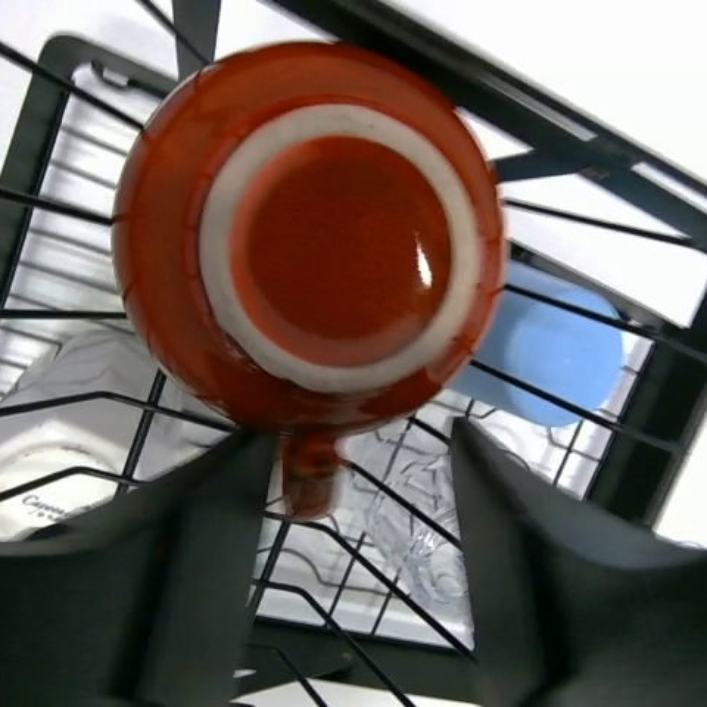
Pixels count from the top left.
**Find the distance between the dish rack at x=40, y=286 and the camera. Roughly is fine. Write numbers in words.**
thirty centimetres

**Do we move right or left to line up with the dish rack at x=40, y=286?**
left

